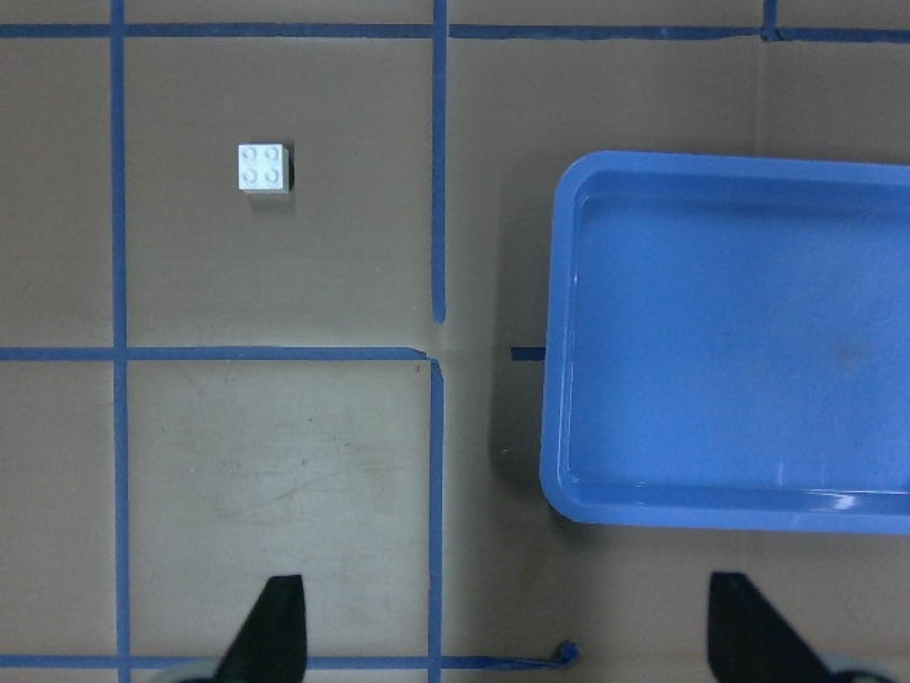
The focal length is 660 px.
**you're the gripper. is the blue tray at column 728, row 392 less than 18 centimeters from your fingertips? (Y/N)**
N.

